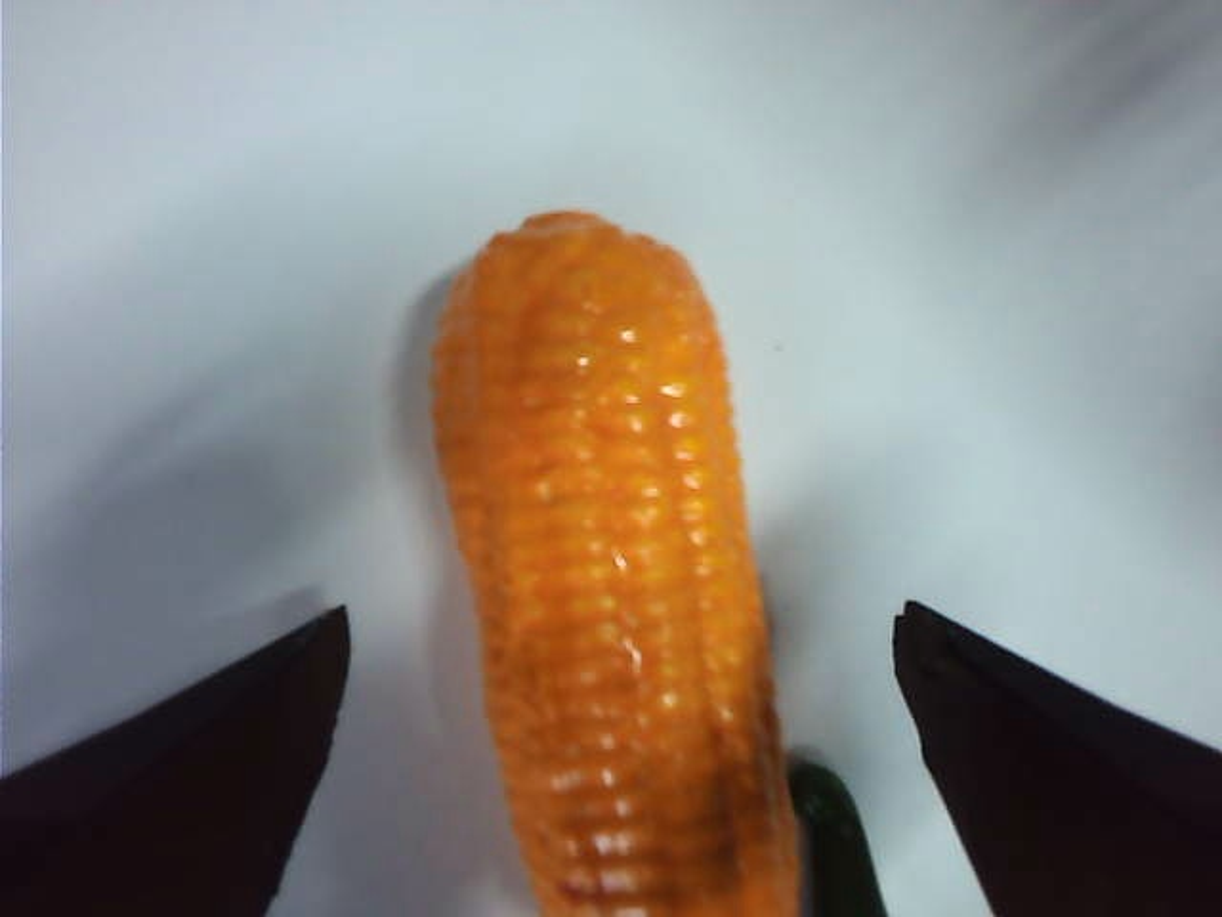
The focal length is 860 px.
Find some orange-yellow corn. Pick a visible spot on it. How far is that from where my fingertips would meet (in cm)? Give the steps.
Where the fingertips would meet: pixel (625, 635), depth ≈ 13.3 cm
Orange-yellow corn: pixel (587, 449), depth ≈ 12.9 cm
Ahead = object depth − fingertip depth = 12.9 − 13.3 = -0.4 cm
Right of the fingertips ≈ -0.6 cm
Down from the fingertips ≈ -2.8 cm
Total distance = √(ahead² + right² + down²) = √((-0.4)² + (-0.6)² + (-2.8)²) = 2.9 cm
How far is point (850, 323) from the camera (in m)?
0.188
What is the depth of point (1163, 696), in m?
0.184
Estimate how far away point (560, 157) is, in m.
0.187
